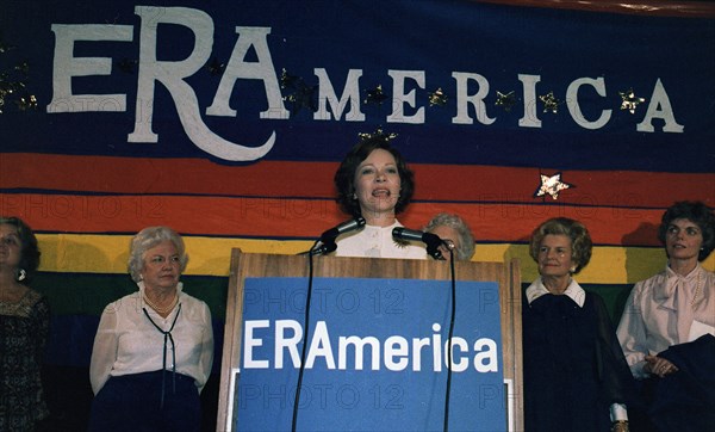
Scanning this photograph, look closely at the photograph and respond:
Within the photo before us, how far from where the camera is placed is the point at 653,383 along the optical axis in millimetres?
3406

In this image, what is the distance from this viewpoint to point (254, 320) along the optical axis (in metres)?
1.84

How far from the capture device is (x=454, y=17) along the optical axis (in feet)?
13.4

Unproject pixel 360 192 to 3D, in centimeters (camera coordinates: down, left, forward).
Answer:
(-8, -1, 284)

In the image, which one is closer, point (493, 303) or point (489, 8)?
point (493, 303)

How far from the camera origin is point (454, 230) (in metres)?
3.42

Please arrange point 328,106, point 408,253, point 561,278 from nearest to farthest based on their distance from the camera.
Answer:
point 408,253 → point 561,278 → point 328,106

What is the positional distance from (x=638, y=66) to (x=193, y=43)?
2299mm

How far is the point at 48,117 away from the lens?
388cm

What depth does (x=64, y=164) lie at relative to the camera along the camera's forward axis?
12.6ft

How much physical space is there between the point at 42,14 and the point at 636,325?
324cm

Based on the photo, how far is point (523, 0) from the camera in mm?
4102

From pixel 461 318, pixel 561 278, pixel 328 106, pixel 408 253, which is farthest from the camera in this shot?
pixel 328 106

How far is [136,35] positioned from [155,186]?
0.78 metres

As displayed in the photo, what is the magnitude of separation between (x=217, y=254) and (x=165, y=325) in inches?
22.7

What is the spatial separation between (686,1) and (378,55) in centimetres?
166

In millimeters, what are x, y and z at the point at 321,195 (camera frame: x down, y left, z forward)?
(-103, 179, 3902)

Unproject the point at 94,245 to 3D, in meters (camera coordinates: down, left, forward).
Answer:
(0.14, 1.27, 3.81)

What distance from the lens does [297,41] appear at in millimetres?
4008

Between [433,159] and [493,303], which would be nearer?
[493,303]

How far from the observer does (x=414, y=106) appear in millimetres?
3990

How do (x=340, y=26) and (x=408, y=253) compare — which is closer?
(x=408, y=253)

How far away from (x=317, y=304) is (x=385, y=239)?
2.98 ft
